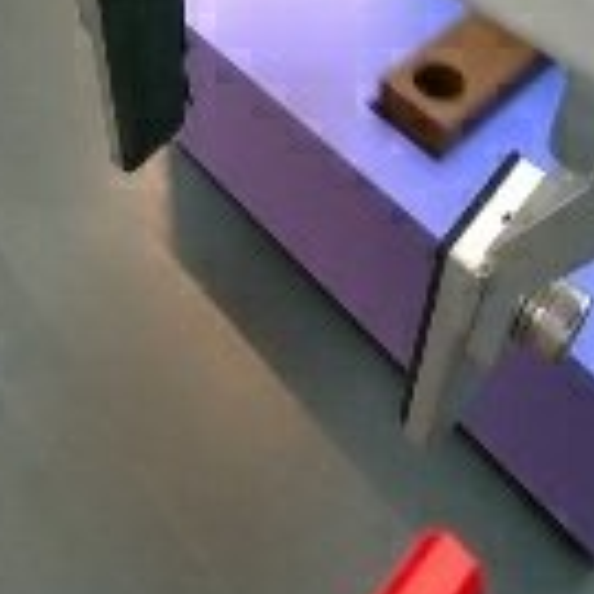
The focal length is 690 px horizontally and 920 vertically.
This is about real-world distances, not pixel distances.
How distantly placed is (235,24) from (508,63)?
0.105 m

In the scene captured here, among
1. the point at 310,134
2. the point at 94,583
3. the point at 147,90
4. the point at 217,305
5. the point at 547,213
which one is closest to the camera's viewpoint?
the point at 547,213

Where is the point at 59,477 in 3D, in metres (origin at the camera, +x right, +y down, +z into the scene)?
(-0.082, 0.047, 0.228)

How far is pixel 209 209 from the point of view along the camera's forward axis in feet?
1.007

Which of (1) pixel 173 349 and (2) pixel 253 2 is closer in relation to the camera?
(1) pixel 173 349

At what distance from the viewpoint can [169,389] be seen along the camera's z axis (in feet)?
0.826

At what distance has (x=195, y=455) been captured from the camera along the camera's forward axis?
0.237 meters

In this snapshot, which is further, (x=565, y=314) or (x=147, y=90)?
(x=147, y=90)

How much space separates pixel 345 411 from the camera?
0.827 ft

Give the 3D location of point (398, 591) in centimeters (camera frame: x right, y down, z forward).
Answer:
(2.9, 6.4, 19.6)

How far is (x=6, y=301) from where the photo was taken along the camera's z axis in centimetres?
26.9

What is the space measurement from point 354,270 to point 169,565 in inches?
4.18

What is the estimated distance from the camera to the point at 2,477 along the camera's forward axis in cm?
22.6

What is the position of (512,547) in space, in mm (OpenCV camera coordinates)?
(71, 62, 227)

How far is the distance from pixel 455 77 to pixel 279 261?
0.283 ft

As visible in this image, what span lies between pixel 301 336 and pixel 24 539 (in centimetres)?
11.7

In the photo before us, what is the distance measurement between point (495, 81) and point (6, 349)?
19.4 cm

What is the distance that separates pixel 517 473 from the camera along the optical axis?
23.4cm

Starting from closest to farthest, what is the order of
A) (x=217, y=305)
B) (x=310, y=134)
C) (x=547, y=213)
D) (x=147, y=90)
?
(x=547, y=213)
(x=147, y=90)
(x=310, y=134)
(x=217, y=305)

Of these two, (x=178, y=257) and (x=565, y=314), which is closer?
(x=565, y=314)

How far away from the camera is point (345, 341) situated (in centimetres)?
27.1

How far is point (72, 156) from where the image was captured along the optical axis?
32.1cm

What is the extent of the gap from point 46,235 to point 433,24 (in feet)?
0.569
